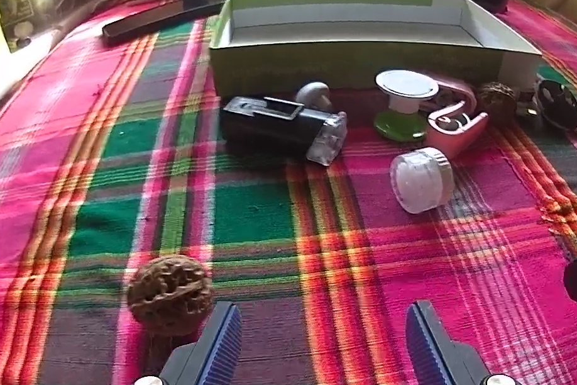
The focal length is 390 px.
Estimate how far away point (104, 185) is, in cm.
19.0
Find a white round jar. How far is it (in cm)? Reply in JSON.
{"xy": [420, 180], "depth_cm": 16.1}
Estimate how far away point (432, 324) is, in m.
0.099
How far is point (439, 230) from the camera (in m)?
0.170
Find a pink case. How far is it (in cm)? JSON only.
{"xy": [458, 127], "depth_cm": 20.9}
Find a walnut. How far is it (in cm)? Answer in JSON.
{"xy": [499, 97], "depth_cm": 22.0}
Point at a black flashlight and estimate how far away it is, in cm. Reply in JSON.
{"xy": [282, 127], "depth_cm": 19.3}
